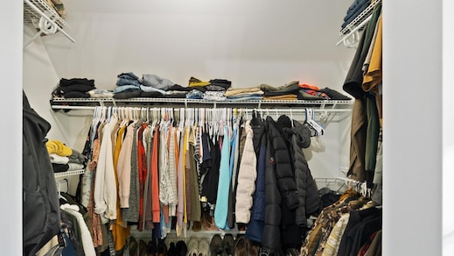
- Range to the pair of shoes on shelf at x=222, y=250 in metres?
- 2.3 meters
- How long is the row of hanging clothes at x=199, y=172, measured along its longest visible side in metres?
- 1.5 meters
- From the image, estimate how long the gray garment at x=133, y=181 really is. (in metres)
- 0.6 meters
- For this image, determine the depth of the tall black garment at x=211, y=169. (in metres)
- 2.0 meters
